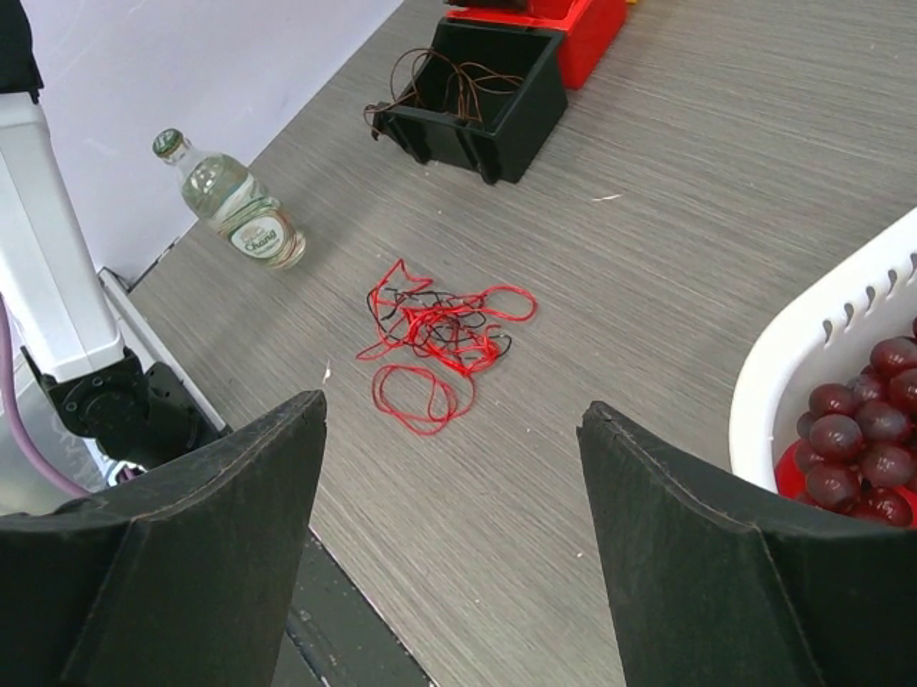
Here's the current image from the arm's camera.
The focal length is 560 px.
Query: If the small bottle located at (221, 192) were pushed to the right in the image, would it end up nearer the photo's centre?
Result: yes
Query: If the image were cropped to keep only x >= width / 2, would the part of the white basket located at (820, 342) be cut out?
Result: no
